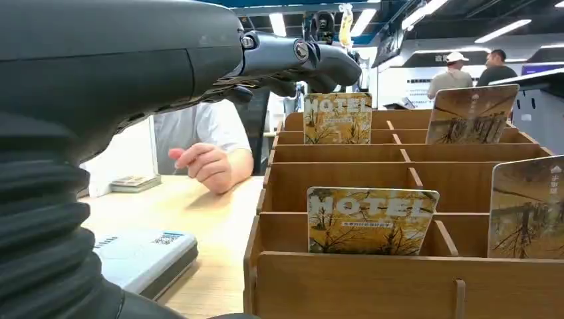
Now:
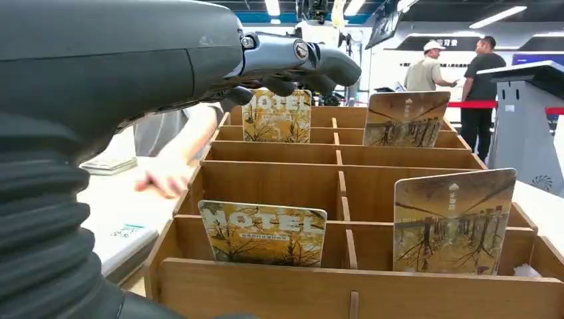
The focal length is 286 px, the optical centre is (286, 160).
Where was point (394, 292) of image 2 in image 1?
[501, 280]
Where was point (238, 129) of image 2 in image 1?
[298, 134]
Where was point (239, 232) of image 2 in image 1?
[341, 220]
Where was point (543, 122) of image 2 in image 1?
[562, 129]
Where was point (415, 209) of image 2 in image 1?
[513, 194]
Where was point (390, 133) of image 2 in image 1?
[454, 131]
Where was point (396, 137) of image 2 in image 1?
[460, 134]
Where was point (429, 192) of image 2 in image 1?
[530, 175]
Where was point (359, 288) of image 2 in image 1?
[463, 275]
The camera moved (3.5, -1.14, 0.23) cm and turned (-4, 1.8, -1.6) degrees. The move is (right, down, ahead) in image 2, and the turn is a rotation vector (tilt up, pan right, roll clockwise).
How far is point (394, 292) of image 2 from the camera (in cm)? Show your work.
Same point in image 1: (501, 280)
Lens distortion: small
Without the rotation = (501, 280) rotated by (4, -1.8, 1.6) degrees = (479, 260)
Shift in x = 479 − 394 = 85 px
Pixels from centre = 479 − 286 = 193 px
Depth = (focal length × move right − pixels from centre × move ahead) ÷ shift = (286 × 3.5 − 193 × 0.23) ÷ 85 = (1001 − 44.39) ÷ 85 = 956.61 ÷ 85 = 11.3 cm
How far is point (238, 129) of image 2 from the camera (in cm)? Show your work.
Same point in image 1: (298, 134)
Lens distortion: small
Without the rotation = (298, 134) rotated by (4, -1.8, 1.6) degrees = (290, 114)
Shift in x = 290 − 238 = 52 px
Pixels from centre = 290 − 286 = 4 px
Depth = (focal length × move right − pixels from centre × move ahead) ÷ shift = (286 × 3.5 − 4 × 0.23) ÷ 52 = (1001 − 0.92) ÷ 52 = 1000.08 ÷ 52 = 19.2 cm
